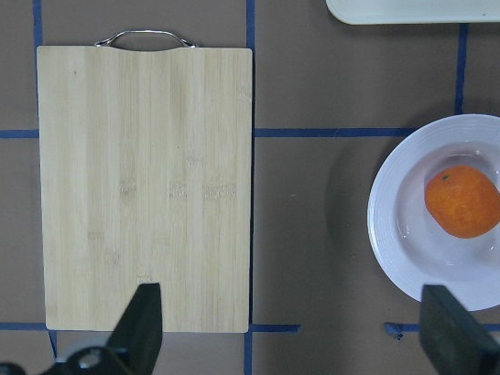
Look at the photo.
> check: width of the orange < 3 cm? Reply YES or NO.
NO
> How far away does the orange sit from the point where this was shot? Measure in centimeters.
Maybe 43.4 cm.
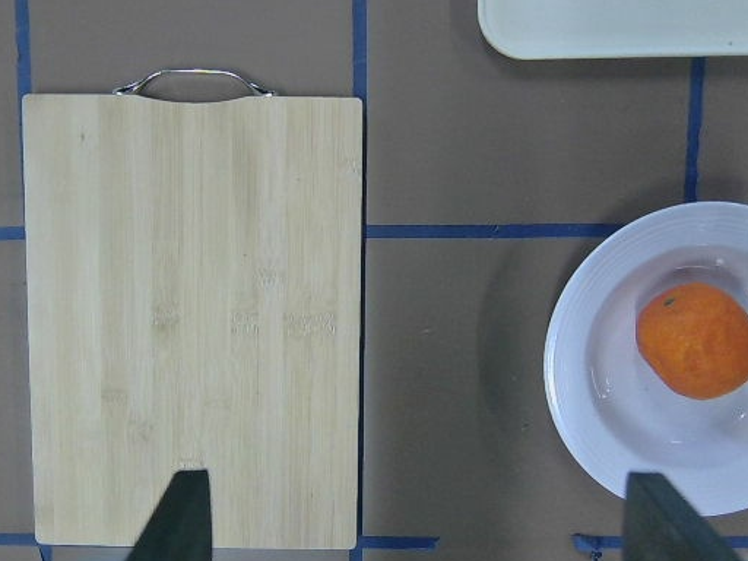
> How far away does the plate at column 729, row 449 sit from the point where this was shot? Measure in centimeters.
Maybe 49.7 cm.
